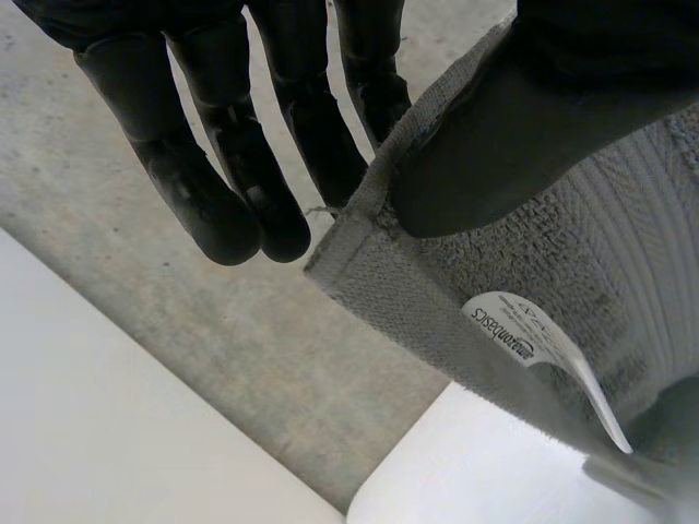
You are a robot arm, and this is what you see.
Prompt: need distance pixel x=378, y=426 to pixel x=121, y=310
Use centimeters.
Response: It's about 44.7 cm.

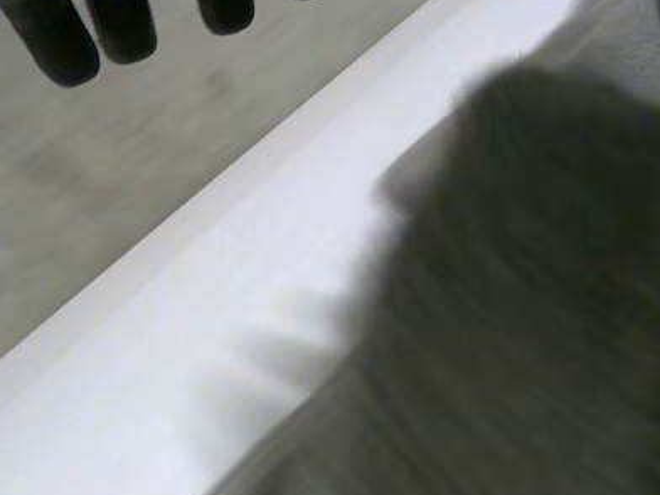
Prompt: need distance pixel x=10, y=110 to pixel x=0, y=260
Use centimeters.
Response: It's about 13.0 cm.

